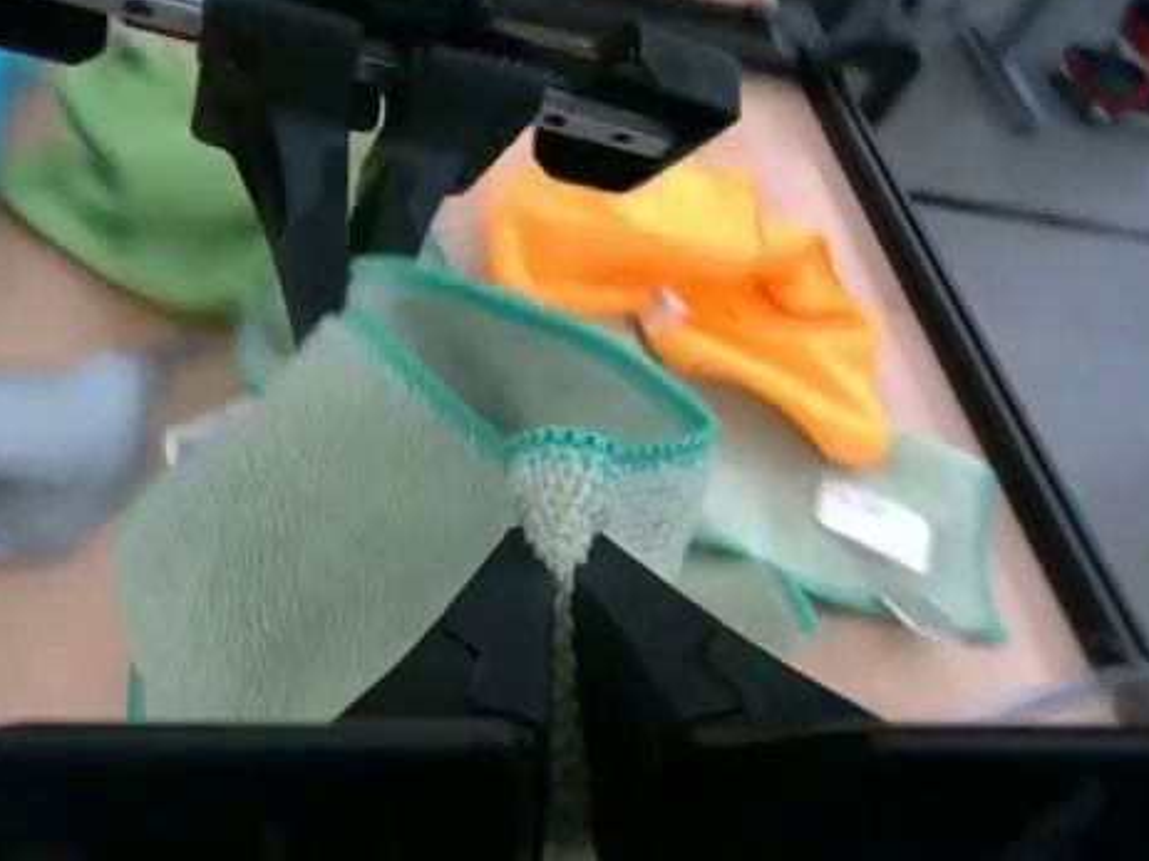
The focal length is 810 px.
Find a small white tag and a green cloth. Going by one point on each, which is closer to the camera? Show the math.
Small white tag: pixel (874, 522), depth ≈ 35.7 cm
Green cloth: pixel (130, 192), depth ≈ 31.5 cm
Comparison: 31.5 < 35.7
Closer to the camera: green cloth
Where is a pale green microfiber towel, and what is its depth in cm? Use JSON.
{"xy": [770, 467], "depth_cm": 36.6}
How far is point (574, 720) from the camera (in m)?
0.09
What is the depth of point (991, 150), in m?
2.48
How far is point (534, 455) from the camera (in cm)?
10.5
